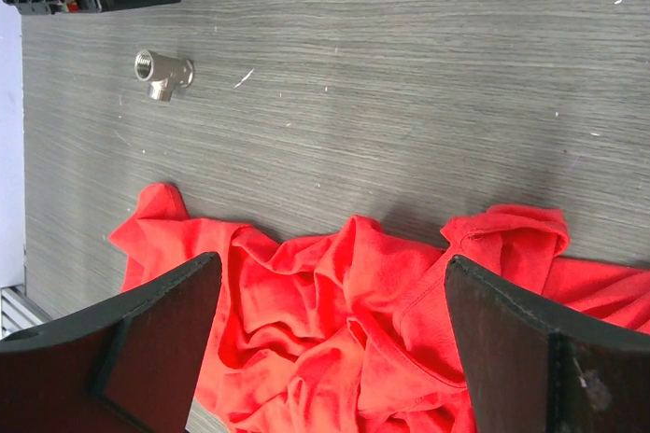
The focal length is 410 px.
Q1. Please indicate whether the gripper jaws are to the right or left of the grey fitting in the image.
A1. right

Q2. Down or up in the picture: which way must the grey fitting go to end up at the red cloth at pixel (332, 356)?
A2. down

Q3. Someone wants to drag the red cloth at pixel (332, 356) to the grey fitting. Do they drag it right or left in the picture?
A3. left

